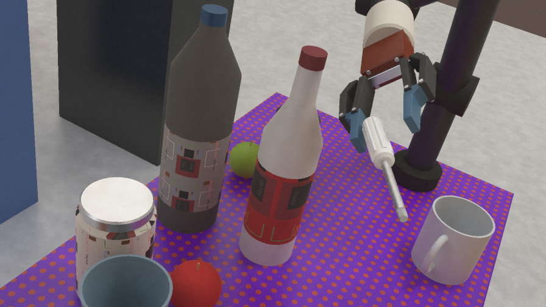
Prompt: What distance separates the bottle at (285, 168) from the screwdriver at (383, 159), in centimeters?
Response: 19.1 cm

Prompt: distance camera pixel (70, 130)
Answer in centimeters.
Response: 219.3 cm

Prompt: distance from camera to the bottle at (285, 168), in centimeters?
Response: 66.1 cm

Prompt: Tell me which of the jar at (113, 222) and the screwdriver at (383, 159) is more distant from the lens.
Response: The jar

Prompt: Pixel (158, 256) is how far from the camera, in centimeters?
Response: 72.8 cm

